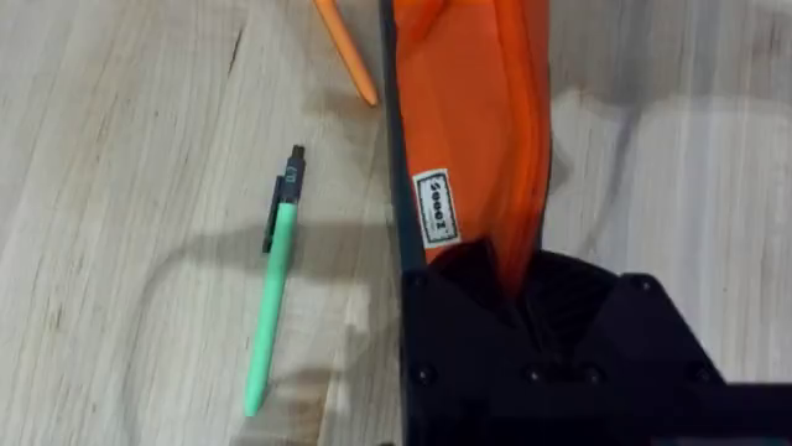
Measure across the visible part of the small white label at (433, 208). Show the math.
Actual size ≈ 1.7 cm
Endpoints: (421, 211), (454, 205)
Size in pixels = sqrt((454 - 421)^2 + (211 - 205)^2) = 34 px
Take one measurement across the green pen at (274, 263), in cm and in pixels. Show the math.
Actual size ≈ 14.7 cm
Endpoints: (247, 416), (295, 146)
Size in pixels = sqrt((295 - 247)^2 + (416 - 146)^2) = 274 px
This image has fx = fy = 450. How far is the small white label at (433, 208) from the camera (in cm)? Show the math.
Depth = focal length * actual size / size in pixels = 450 * 1.7 / 34 = 22.5 cm
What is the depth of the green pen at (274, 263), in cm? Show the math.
Depth = focal length * actual size / size in pixels = 450 * 14.7 / 274 = 24.1 cm
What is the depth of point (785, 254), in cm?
28.1
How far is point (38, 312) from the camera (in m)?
0.236
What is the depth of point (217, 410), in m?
0.238
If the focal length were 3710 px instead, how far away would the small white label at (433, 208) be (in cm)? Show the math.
Depth = focal length * actual size / size in pixels = 3710 * 1.7 / 34 = 185.5 cm
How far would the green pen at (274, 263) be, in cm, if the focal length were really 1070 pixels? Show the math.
Depth = focal length * actual size / size in pixels = 1070 * 14.7 / 274 = 57.4 cm
